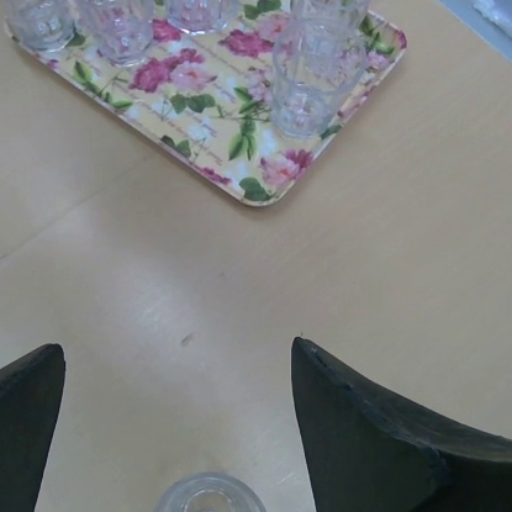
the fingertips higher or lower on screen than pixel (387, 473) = higher
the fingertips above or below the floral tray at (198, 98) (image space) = below
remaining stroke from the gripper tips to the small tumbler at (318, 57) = 33.4 cm
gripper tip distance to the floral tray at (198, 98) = 31.3 cm
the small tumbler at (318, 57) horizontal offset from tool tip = right by 11.3 cm
